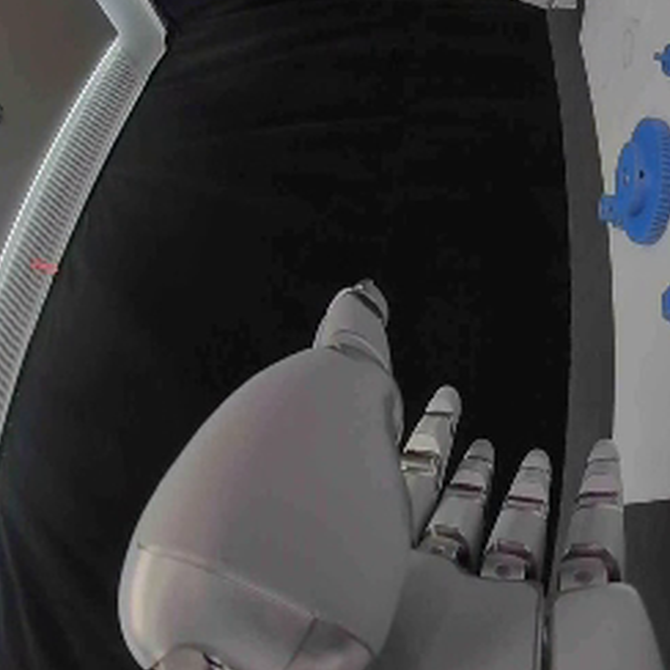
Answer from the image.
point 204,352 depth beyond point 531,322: 0.221 m
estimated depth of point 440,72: 0.795 m
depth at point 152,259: 0.942 m
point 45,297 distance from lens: 1.112 m
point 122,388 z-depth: 0.850 m
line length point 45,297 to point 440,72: 1.382 m
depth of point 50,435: 0.912 m
